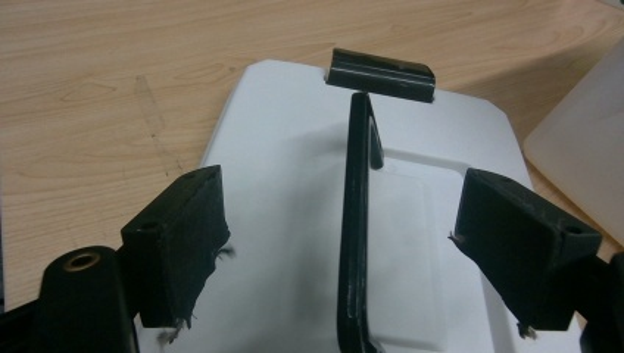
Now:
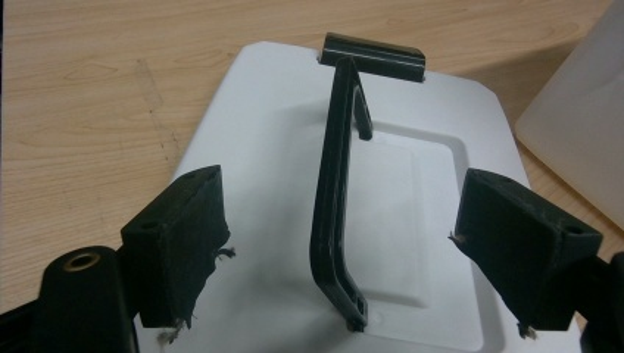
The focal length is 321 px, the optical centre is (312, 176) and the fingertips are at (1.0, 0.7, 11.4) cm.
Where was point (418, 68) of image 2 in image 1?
[428, 87]
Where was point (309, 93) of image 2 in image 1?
[319, 118]
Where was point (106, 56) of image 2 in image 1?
[104, 74]
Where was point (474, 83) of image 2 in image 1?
[484, 101]
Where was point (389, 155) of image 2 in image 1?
[401, 185]
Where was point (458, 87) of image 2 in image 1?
[468, 107]
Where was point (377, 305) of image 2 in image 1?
[393, 349]
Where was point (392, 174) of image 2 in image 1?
[405, 206]
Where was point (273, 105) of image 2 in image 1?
[282, 131]
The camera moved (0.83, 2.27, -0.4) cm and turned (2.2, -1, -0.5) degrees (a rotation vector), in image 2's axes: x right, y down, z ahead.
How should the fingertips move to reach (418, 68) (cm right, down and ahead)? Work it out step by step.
Match in image 1: (428, 87)
Lens distortion: small
Without the rotation = (428, 87) rotated by (-2.2, 1, 0.5) degrees = (434, 101)
Shift in y = 101 - 68 = 33 px
Pixels from centre = 101 - 176 = -75 px
Depth = (focal length * move down - pixels from centre * move ahead) / shift = (321 * 2.27 - (-75) * (-0.4)) / 33 = (728.67 - 30) / 33 = 698.67 / 33 = 21.2 cm
Right of the camera = (x - centre x) * depth / focal length = (418 - 312) * 21.2 / 321 = 7.0 cm
Down from the camera = (y - centre y) * depth / focal length = (68 - 176) * 21.2 / 321 = -7.1 cm
From the fingertips = (right, down, depth) - fingertips = (7.0, -7.1, 21.2) - (1.0, 0.7, 11.4) = (6.0, -7.8, 9.8) cm
If I closed now, would that point be between the fingertips? no
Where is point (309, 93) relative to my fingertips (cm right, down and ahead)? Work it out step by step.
Match in image 1: (319, 118)
Lens distortion: small
Without the rotation = (319, 118) rotated by (-2.2, 1, 0.5) degrees = (325, 131)
Shift in y = 131 - 93 = 38 px
Pixels from centre = 131 - 176 = -45 px
Depth = (focal length * move down - pixels from centre * move ahead) / shift = (321 * 2.27 - (-45) * (-0.4)) / 38 = (728.67 - 18) / 38 = 710.67 / 38 = 18.7 cm
Right of the camera = (x - centre x) * depth / focal length = (309 - 312) * 18.7 / 321 = -0.2 cm
Down from the camera = (y - centre y) * depth / focal length = (93 - 176) * 18.7 / 321 = -4.8 cm
From the fingertips = (right, down, depth) - fingertips = (-0.2, -4.8, 18.7) - (1.0, 0.7, 11.4) = (-1.2, -5.5, 7.3) cm
If I closed now, would that point be between the fingertips? no
